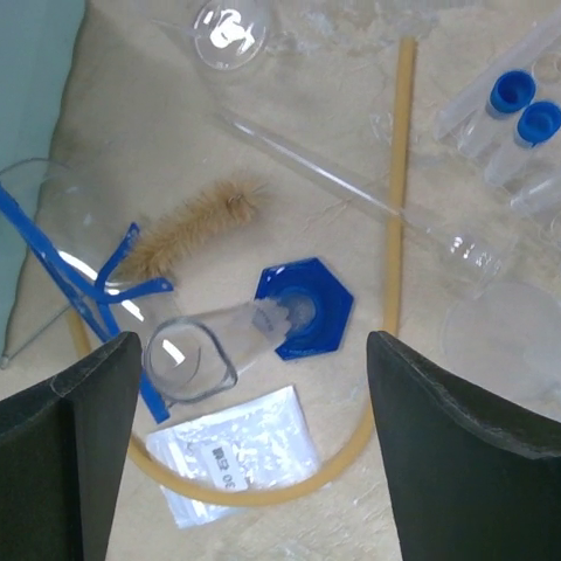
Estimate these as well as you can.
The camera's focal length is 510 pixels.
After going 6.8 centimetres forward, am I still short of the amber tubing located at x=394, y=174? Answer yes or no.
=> Yes.
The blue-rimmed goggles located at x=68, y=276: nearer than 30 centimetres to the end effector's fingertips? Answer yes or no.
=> Yes.
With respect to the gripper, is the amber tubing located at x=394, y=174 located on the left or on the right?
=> right
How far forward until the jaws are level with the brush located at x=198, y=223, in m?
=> 0.112
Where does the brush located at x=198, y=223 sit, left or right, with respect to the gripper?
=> left
